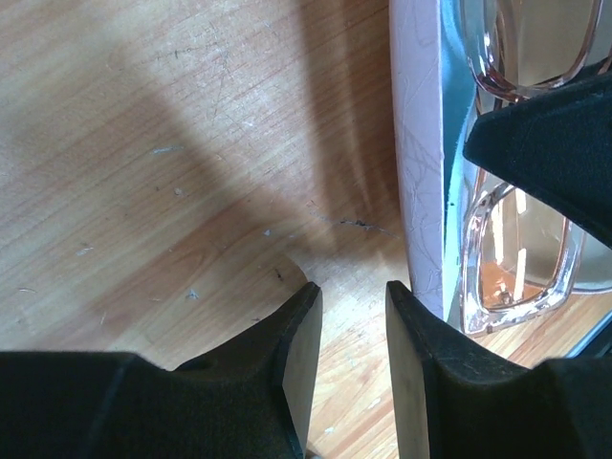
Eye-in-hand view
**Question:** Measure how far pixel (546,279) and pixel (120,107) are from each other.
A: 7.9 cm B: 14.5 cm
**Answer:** B: 14.5 cm

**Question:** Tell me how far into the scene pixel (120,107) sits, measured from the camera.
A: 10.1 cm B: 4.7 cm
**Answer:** A: 10.1 cm

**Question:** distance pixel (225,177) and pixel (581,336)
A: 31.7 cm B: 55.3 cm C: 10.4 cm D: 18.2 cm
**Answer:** A: 31.7 cm

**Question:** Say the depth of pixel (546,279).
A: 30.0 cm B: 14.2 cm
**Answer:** B: 14.2 cm

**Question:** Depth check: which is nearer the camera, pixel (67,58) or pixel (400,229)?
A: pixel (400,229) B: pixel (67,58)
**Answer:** B: pixel (67,58)

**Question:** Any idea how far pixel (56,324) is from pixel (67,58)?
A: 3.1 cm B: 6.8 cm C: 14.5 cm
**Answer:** B: 6.8 cm

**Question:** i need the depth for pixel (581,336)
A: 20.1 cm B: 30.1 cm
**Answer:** B: 30.1 cm

